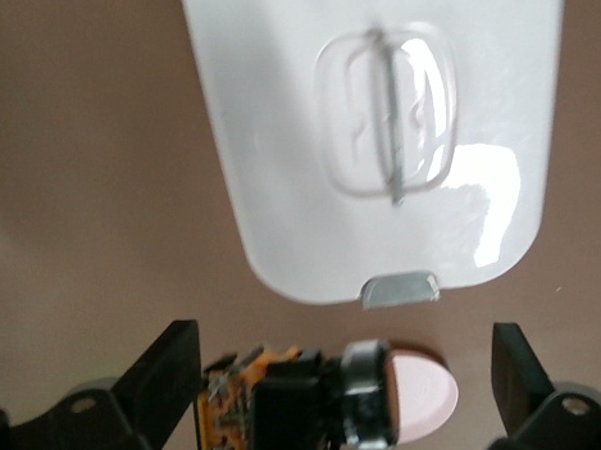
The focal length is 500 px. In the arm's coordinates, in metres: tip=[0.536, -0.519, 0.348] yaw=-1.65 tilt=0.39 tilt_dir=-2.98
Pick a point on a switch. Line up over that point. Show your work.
Switch: at (347, 412)
Where the gripper would land: (332, 124)
Error right in the picture: about -0.001 m
Error up in the picture: about -0.046 m
Picture right, in the arm's axes = (cos(yaw), sin(yaw)) = (cos(-1.65), sin(-1.65)) = (-0.079, -0.997)
Picture up, in the arm's axes = (-sin(yaw), cos(yaw)) = (0.997, -0.079)
Move = error right * picture right + error up * picture up = -0.001 * (-0.079, -0.997) + (-0.046) * (0.997, -0.079) = (-0.046, 0.005) m
Goal = tip + move = (0.536, -0.519) + (-0.046, 0.005) = (0.490, -0.514) m
Length of the move = sqrt((-0.046)^2 + 0.005^2) = 0.046 m
Lined up before moving (within 0.02 m)? 0.046 >= 0.02, so no
